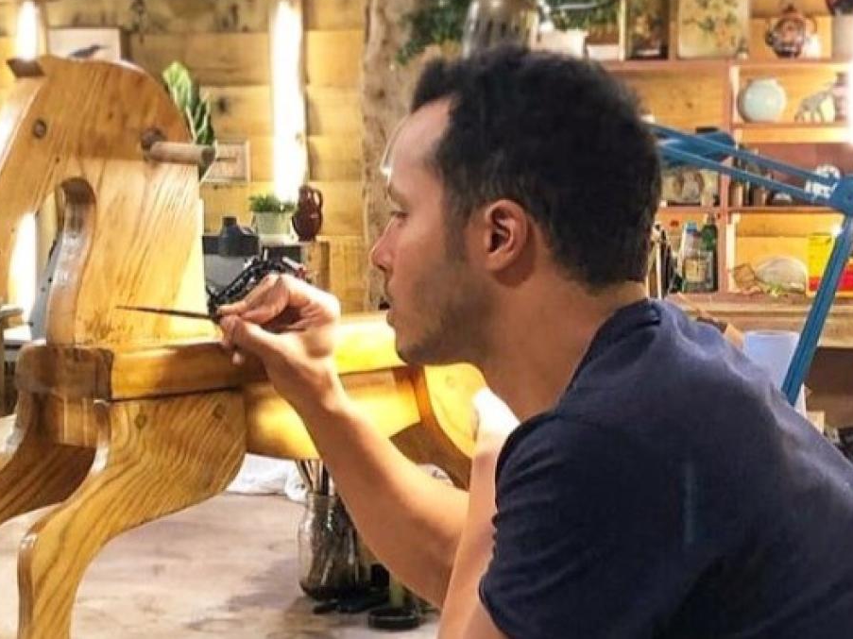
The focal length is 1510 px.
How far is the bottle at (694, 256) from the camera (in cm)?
449.2
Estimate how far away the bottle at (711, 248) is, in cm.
540.4
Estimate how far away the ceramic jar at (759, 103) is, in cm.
585.9
